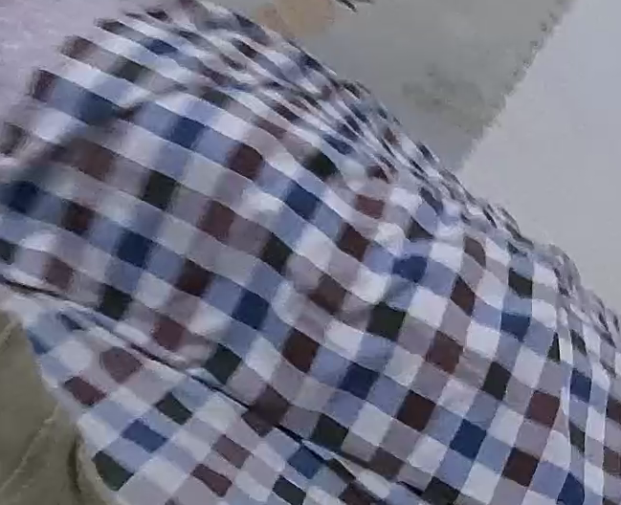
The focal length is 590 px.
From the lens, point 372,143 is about 19.0 in away.
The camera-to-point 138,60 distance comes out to 16.5 in.
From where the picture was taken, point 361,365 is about 16.0 in away.
